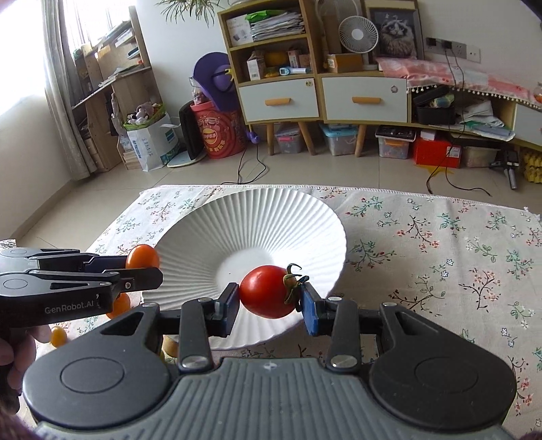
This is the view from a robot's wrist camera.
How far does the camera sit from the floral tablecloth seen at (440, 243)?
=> 24.2 centimeters
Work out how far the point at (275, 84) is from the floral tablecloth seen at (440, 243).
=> 99.2 centimeters
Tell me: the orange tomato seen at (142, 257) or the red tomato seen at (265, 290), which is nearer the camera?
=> The red tomato
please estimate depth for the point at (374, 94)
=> 84.9 centimeters
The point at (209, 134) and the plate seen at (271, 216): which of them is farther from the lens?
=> The point at (209, 134)
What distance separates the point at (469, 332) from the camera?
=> 15.6 centimeters
